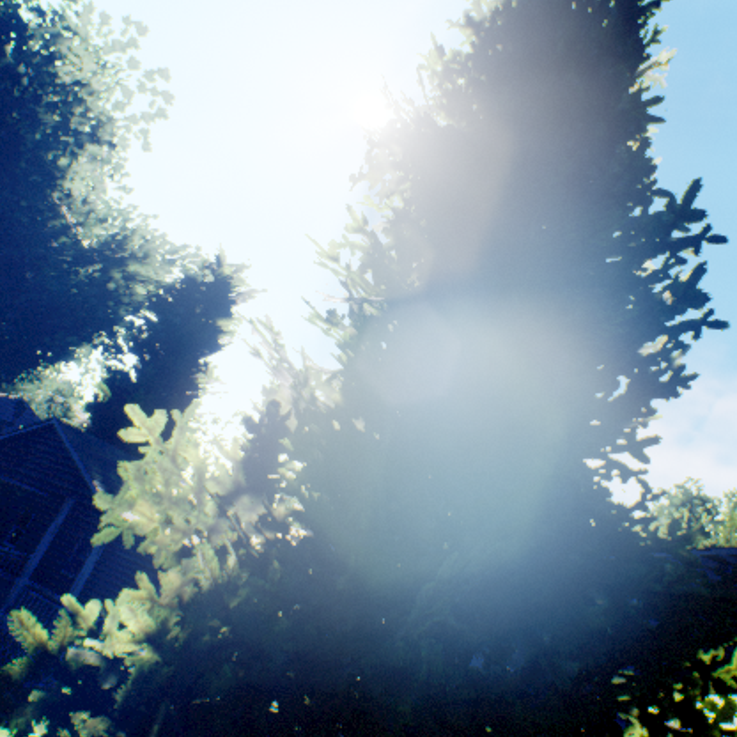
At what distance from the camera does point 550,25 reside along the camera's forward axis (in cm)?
711

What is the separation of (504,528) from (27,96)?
31720 millimetres

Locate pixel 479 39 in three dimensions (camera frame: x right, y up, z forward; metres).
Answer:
(1.87, 5.49, 8.77)

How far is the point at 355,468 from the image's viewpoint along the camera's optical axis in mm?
5690

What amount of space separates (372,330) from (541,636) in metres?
3.60

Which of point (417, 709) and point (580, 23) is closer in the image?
point (417, 709)

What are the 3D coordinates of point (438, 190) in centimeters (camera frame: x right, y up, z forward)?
(84, 209, 638)

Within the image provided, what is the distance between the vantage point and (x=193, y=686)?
4.43 meters

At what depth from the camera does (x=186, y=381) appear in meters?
33.4

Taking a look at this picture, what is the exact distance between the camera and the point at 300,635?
5.04m

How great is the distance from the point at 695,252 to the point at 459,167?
3.16 metres

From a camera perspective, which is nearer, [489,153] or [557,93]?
[489,153]

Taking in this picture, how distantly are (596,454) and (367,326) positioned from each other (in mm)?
2940

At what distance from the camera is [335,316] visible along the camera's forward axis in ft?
19.8

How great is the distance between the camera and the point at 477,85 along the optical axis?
29.7ft

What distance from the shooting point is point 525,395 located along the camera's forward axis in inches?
222

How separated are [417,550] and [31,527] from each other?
88.5 ft

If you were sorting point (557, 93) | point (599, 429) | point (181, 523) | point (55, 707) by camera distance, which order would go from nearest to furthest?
point (55, 707) < point (181, 523) < point (599, 429) < point (557, 93)

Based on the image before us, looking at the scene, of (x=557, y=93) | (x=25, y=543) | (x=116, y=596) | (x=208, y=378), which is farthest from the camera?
(x=208, y=378)

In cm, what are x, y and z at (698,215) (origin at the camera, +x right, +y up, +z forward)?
(407, 189, 654)

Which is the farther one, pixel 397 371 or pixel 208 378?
pixel 208 378

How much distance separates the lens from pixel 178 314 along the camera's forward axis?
108 feet

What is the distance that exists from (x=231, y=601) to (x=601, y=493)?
283cm
